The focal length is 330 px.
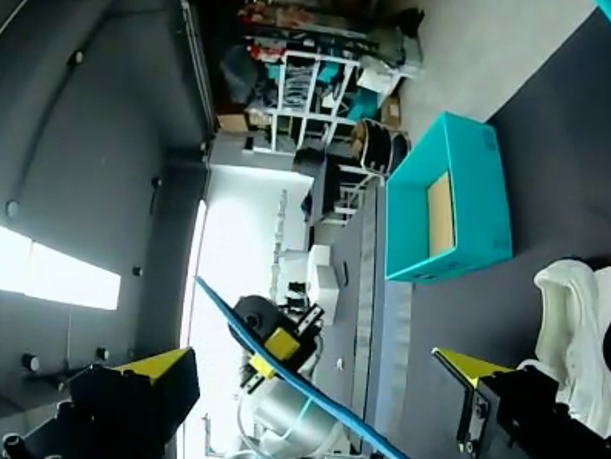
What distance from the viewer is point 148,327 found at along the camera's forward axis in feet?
14.982

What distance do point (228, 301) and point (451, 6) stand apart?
4.802 meters

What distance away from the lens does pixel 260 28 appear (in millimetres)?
2785

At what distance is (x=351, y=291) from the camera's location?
180.8 centimetres

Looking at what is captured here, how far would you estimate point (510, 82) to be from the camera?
150.8 centimetres

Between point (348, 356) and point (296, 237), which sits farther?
point (296, 237)

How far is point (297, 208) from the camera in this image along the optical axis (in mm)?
5313

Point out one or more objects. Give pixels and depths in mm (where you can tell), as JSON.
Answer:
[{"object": "insole", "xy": [308, 388]}, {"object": "sneaker", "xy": [577, 333], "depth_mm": 261}]

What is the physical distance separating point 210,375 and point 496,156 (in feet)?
16.474

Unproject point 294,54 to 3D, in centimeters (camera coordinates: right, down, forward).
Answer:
(-12.2, -182.2, 303.1)

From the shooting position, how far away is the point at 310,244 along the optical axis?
493.2cm

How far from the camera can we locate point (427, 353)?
0.814 meters

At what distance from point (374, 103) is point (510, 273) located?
12.294 feet

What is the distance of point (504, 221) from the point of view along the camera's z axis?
54.4 centimetres

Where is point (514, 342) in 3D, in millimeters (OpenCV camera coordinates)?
(384, 207, 479)

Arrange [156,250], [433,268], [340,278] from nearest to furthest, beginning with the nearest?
1. [433,268]
2. [340,278]
3. [156,250]

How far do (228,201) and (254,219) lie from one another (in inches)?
22.01

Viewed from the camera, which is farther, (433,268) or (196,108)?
(196,108)
